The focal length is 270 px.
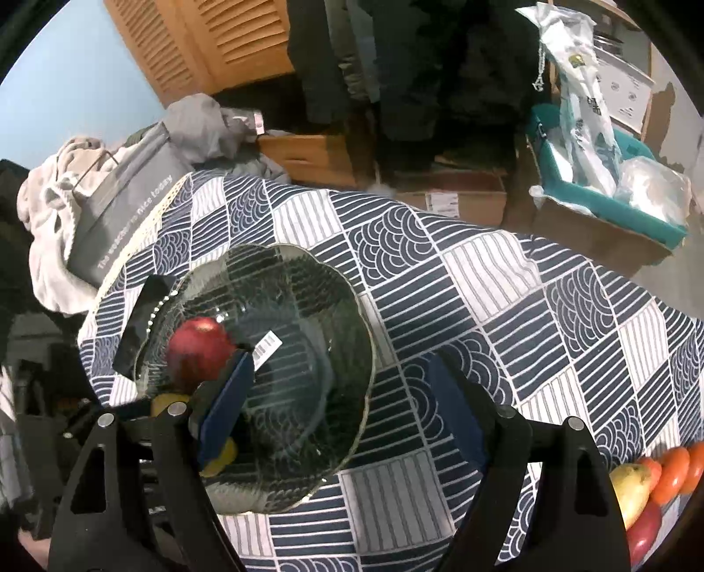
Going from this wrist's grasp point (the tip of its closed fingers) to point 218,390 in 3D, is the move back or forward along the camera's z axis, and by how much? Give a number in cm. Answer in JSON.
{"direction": "back", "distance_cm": 4.9}

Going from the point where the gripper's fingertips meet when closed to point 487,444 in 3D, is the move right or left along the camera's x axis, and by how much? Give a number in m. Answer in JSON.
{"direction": "right", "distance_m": 0.040}

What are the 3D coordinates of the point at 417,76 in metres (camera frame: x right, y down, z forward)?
(0.121, -0.329, 0.323)

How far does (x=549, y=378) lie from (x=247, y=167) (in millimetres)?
859

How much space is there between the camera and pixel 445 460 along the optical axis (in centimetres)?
14.8

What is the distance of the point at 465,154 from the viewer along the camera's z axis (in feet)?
1.969

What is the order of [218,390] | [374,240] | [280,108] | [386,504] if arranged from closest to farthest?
[218,390], [386,504], [374,240], [280,108]

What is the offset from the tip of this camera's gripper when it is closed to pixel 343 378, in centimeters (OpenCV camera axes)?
(0.2, 4.2, 9.0)

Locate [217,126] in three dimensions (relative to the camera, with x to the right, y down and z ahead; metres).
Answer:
(-0.328, -0.424, 0.582)

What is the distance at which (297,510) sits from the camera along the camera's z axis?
0.536ft

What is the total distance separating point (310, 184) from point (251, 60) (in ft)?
1.484

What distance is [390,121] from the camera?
1.342ft

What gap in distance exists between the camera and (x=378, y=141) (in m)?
0.688

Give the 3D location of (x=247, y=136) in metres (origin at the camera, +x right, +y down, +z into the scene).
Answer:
(-0.288, -0.461, 0.721)

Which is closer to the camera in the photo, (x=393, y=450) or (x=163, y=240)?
(x=393, y=450)

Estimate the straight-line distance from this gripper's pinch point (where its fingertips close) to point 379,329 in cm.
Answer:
10.6

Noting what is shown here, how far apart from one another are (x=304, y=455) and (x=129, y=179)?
522mm

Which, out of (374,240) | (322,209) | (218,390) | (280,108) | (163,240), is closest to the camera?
(218,390)

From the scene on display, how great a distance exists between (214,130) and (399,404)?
2.432 feet

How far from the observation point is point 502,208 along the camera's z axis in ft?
1.740

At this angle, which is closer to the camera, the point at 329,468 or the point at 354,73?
the point at 329,468

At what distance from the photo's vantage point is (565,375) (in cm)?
15.5

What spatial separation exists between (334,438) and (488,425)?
16.1cm

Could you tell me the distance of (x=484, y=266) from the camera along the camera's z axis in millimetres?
209

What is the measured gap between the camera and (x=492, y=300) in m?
0.198

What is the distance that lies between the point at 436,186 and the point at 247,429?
616 mm
